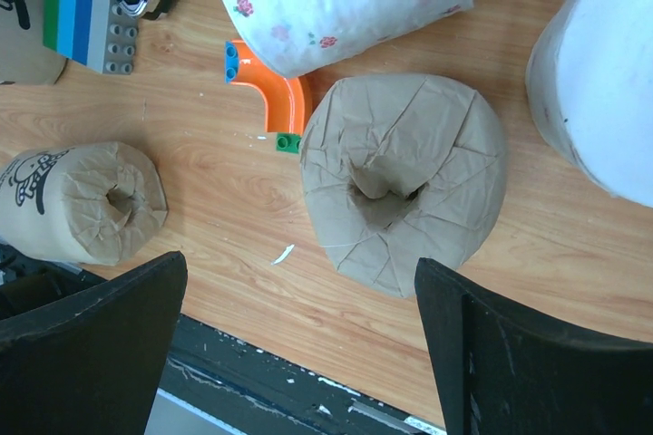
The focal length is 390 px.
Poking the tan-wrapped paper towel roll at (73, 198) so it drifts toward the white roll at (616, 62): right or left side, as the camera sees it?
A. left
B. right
A
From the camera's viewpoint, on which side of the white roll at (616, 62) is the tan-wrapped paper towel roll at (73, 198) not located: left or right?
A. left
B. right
B
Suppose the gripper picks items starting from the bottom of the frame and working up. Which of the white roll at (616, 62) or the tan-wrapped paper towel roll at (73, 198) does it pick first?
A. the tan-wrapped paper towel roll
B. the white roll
A
